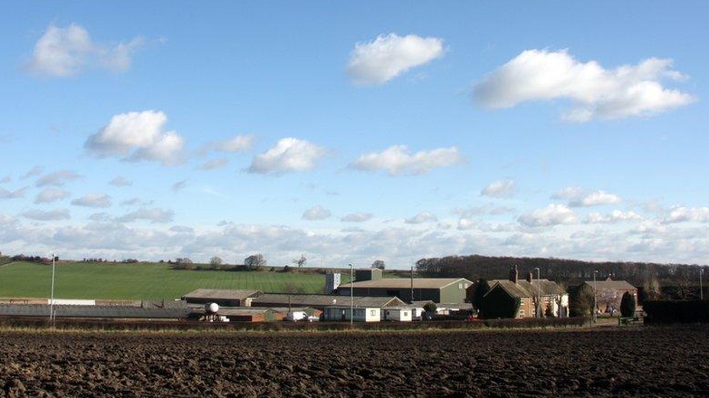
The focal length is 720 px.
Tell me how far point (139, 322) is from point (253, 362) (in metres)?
31.0

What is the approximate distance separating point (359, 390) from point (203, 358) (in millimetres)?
10607

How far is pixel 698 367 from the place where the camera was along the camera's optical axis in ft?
83.3

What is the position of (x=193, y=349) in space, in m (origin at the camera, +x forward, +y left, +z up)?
(33.52, 7.50, -7.02)

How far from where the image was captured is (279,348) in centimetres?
3551

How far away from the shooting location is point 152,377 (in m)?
21.8

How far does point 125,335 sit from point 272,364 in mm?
24755

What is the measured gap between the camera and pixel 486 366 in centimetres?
2589

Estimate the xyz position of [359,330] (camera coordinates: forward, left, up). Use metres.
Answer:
(55.92, -0.35, -10.25)

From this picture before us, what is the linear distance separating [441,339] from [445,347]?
7995mm

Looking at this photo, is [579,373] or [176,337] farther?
[176,337]

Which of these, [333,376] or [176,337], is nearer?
[333,376]

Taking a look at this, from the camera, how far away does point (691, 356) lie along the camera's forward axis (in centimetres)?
3030

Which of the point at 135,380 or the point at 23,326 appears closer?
the point at 135,380

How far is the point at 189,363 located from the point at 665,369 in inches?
657

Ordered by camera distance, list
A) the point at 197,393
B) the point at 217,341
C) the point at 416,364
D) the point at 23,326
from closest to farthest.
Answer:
the point at 197,393 < the point at 416,364 < the point at 217,341 < the point at 23,326

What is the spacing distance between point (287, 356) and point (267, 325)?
26112 mm

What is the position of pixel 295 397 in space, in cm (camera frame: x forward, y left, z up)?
(1818, 148, -502)

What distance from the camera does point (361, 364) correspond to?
2642cm

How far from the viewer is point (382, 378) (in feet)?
73.4

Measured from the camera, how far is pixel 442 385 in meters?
20.7

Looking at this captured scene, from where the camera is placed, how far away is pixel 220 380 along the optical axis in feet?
70.1

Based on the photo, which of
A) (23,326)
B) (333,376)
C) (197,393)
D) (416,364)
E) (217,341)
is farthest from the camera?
(23,326)
